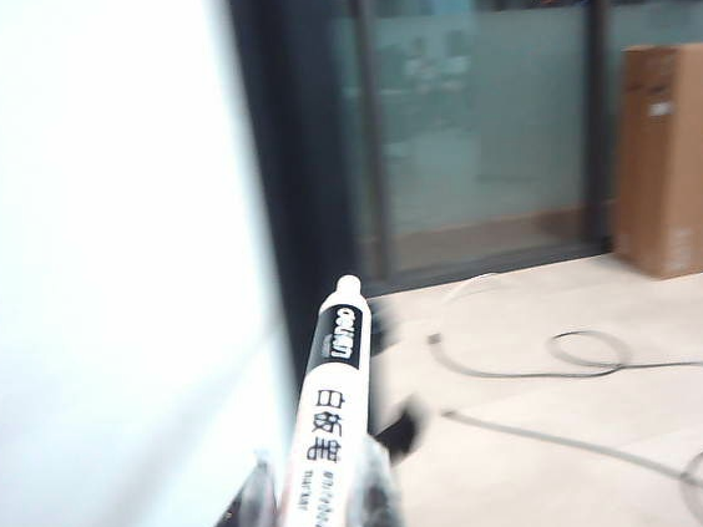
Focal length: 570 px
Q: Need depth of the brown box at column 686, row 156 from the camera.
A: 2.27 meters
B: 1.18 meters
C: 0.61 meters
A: A: 2.27 meters
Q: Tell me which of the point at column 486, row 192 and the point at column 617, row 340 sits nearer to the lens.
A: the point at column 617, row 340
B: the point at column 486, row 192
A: A: the point at column 617, row 340
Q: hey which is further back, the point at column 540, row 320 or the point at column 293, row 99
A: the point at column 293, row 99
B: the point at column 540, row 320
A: B: the point at column 540, row 320
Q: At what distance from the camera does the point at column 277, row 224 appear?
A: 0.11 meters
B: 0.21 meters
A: B: 0.21 meters
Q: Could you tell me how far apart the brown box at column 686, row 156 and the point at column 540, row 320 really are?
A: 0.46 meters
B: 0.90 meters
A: B: 0.90 meters
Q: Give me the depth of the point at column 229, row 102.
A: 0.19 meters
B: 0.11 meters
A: A: 0.19 meters
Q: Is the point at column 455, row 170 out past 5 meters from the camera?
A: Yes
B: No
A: B: No
